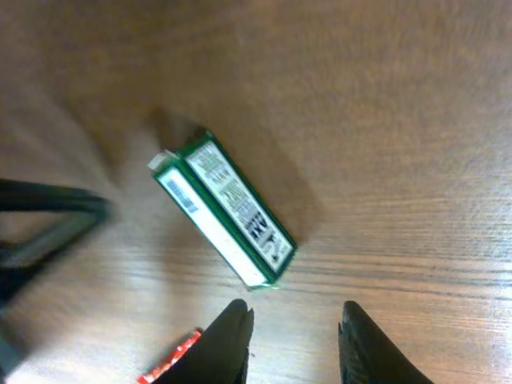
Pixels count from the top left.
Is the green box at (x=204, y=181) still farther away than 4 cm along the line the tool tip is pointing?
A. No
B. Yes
B
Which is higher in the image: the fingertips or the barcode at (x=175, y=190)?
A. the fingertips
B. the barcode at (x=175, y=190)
B
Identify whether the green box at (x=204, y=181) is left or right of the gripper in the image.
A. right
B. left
B
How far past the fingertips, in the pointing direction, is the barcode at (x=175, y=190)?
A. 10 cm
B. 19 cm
A
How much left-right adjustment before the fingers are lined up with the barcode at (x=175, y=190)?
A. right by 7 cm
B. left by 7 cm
B
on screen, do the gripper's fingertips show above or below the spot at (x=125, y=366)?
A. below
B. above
B
